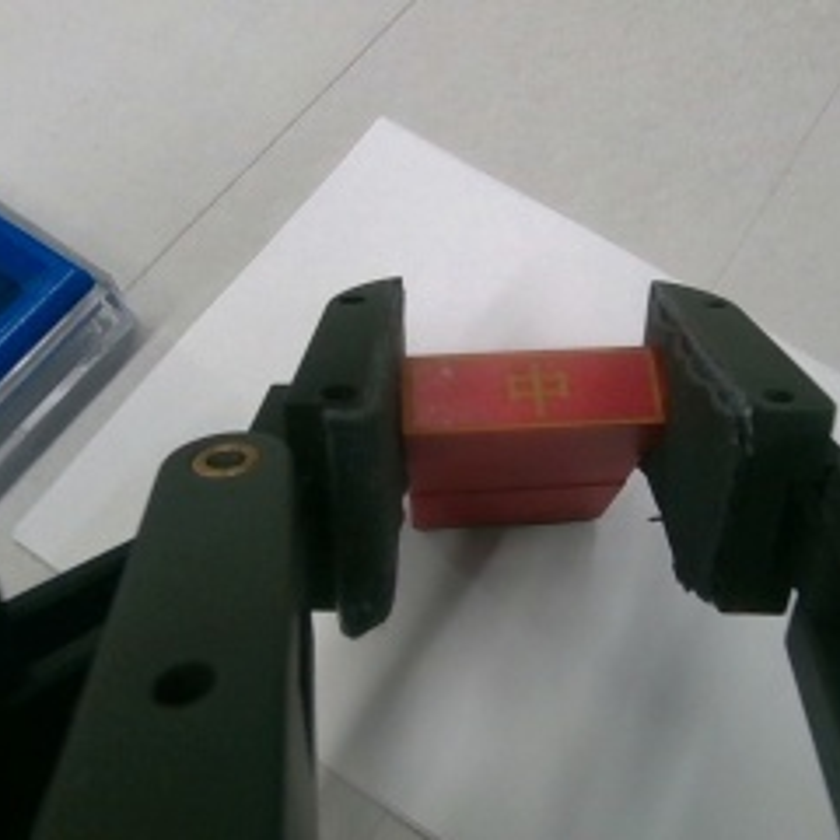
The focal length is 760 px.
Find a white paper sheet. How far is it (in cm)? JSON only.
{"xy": [551, 708], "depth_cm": 11.9}
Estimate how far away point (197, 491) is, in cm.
7.1
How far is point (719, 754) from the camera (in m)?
0.118
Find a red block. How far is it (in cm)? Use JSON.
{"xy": [530, 425], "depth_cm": 9.0}
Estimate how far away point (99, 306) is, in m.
0.128
